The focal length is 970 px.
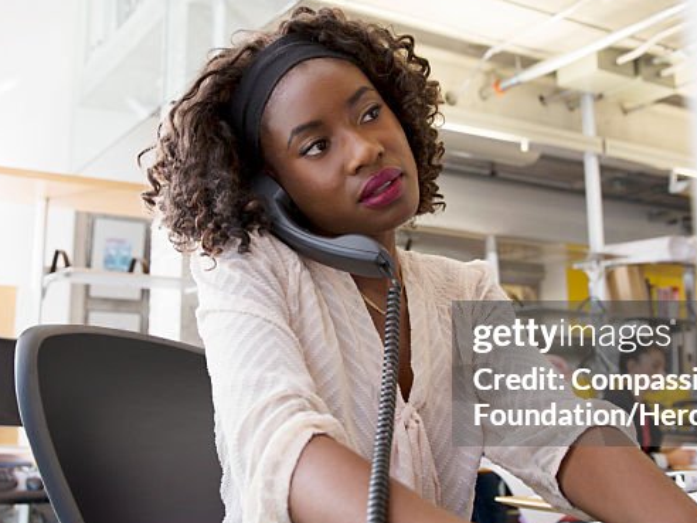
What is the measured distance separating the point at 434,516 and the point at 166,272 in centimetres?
383

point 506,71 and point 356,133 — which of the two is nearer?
point 356,133

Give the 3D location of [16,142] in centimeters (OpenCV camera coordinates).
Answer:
(-219, -79, 629)

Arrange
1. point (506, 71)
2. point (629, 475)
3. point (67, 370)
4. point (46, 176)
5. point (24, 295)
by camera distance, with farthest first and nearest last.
point (506, 71)
point (24, 295)
point (46, 176)
point (67, 370)
point (629, 475)

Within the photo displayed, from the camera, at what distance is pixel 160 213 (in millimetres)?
1112

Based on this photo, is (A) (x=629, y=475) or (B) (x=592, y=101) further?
(B) (x=592, y=101)

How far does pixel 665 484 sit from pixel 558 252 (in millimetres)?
8846

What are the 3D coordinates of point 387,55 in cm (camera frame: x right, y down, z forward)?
(5, -25, 118)

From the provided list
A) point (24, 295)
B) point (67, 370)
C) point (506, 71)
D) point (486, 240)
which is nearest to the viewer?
point (67, 370)

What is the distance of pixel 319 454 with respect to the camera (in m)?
0.71

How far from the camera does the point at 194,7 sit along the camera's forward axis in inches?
170

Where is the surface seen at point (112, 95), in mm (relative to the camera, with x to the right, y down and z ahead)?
(-1558, -1095, 6297)

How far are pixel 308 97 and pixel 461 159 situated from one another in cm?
771

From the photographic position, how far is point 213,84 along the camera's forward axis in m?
1.08

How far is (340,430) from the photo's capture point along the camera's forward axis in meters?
0.74

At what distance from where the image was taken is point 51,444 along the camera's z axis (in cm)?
106

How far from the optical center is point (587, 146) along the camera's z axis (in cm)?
763

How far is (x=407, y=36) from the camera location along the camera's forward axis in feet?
4.19

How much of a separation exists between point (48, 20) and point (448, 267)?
6.01 m

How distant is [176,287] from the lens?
4.09m

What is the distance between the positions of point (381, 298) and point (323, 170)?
17 cm

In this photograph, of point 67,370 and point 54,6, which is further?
point 54,6

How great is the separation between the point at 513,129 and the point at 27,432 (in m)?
6.40
